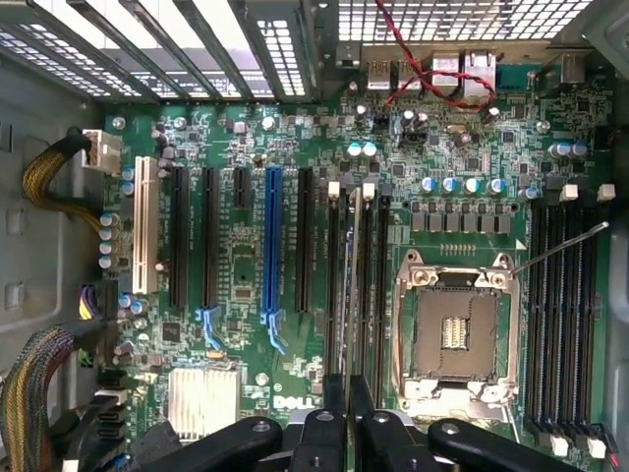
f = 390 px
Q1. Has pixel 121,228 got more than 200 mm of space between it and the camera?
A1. yes

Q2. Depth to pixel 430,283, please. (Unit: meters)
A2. approximately 0.240 m

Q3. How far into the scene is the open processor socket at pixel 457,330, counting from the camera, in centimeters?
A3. approximately 24.1 cm

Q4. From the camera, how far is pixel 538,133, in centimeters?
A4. approximately 23.7 cm

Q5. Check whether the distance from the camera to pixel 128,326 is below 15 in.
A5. yes

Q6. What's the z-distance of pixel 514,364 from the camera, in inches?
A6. approximately 9.4 in

